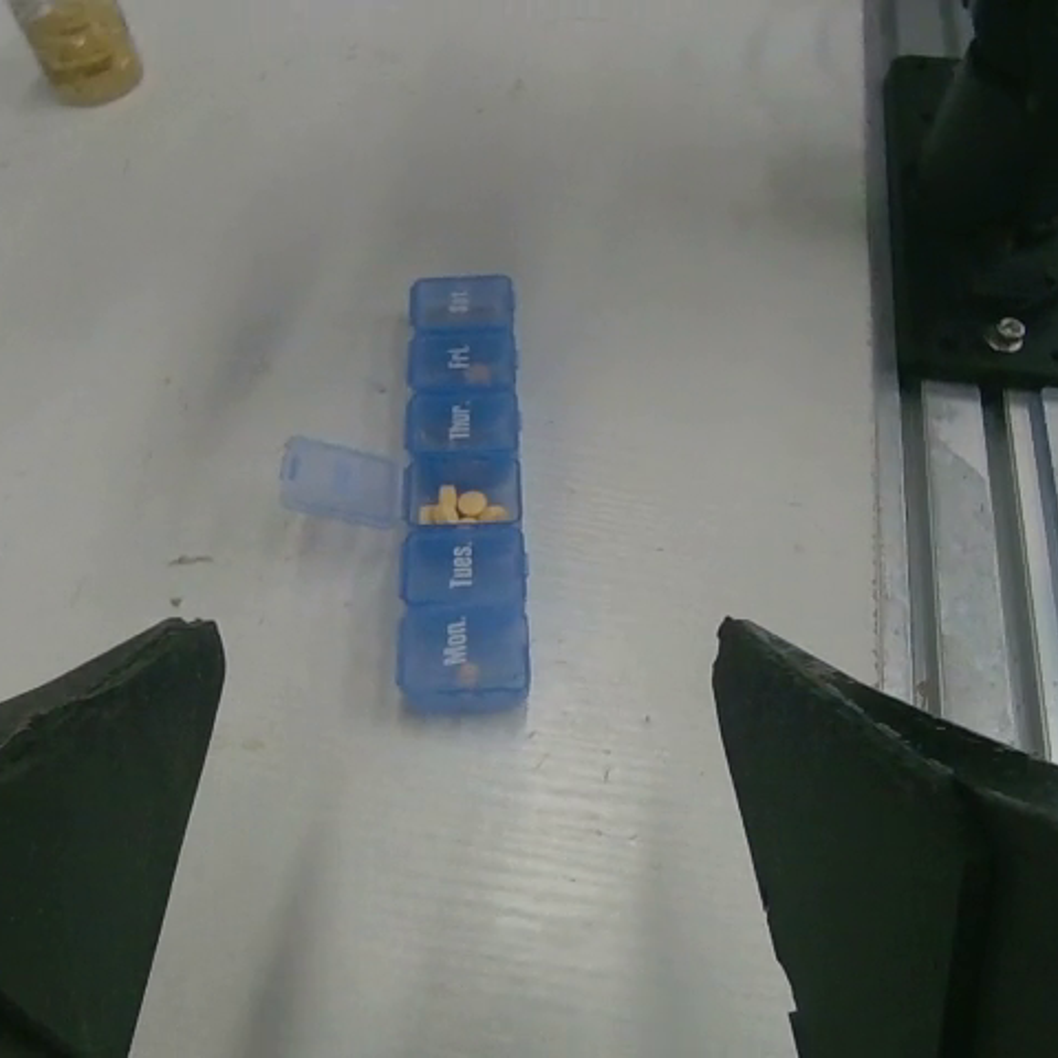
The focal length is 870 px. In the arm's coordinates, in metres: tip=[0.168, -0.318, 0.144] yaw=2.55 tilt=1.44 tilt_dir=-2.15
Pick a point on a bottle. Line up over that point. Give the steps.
Bottle: at (80, 38)
Where the gripper would land: (489, 822)
Gap right in the image: about -0.197 m
Gap up in the image: about 0.361 m
Image right, in the arm's axes = (cos(yaw), sin(yaw)) = (cos(2.55), sin(2.55)) = (-0.830, 0.558)
Image up, in the arm's axes = (-sin(yaw), cos(yaw)) = (-0.558, -0.830)
Move = gap right * image right + gap up * image up = -0.197 * (-0.830, 0.558) + 0.361 * (-0.558, -0.830) = (-0.038, -0.410) m
Goal = tip + move = (0.168, -0.318) + (-0.038, -0.410) = (0.130, -0.728) m
Length of the move = sqrt((-0.038)^2 + (-0.410)^2) = 0.412 m
Lined up before the move (within 0.02 m)? 0.412 >= 0.02, so no
